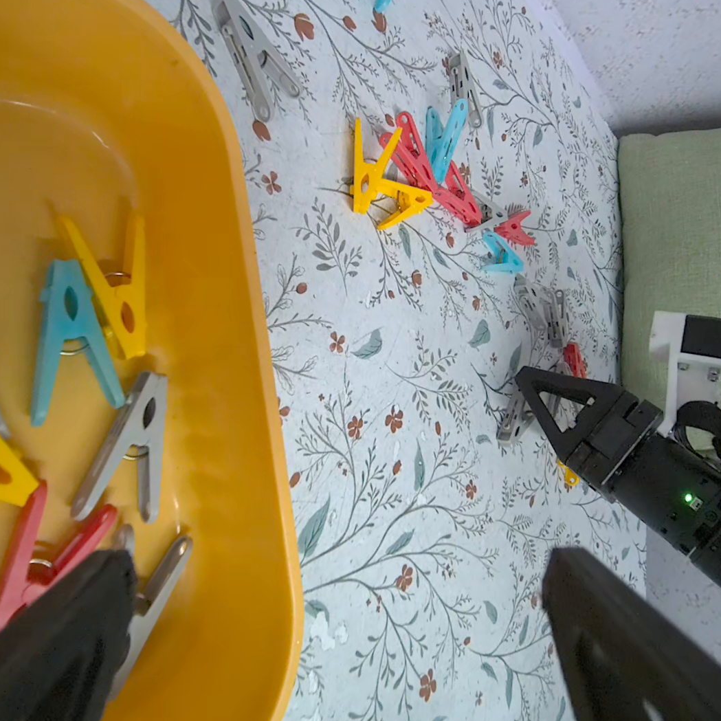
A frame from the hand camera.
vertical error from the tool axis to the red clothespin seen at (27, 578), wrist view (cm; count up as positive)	-5.8
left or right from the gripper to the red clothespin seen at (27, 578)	left
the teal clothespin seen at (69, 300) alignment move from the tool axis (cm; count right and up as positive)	[-10.4, +1.4]
